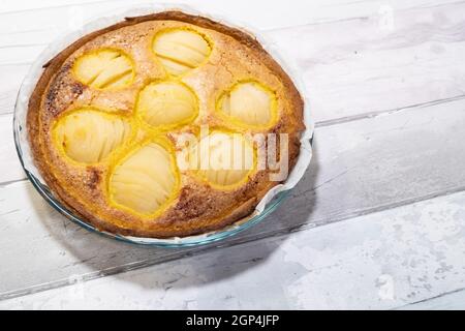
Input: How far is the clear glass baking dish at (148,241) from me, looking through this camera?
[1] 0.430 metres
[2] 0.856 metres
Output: [2]
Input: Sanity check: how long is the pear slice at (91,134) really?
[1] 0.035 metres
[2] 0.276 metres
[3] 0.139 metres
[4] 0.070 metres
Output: [4]
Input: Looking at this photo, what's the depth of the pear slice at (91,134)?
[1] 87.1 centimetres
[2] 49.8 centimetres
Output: [1]
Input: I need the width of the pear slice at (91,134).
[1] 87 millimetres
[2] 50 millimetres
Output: [2]
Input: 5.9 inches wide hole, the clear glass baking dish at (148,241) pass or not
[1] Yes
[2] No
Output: [2]
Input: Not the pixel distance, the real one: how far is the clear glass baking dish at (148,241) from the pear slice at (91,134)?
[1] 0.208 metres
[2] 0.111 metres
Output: [2]
